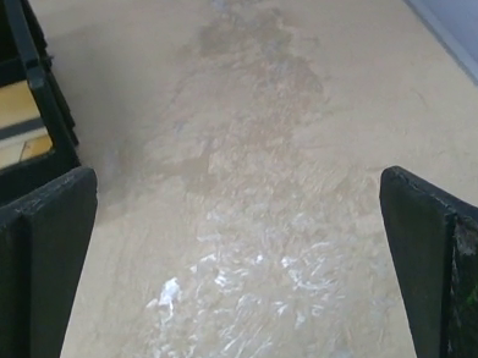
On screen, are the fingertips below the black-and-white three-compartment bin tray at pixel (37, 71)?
yes
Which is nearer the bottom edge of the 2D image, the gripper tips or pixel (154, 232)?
pixel (154, 232)
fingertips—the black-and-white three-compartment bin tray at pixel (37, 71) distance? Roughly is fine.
approx. 17 cm
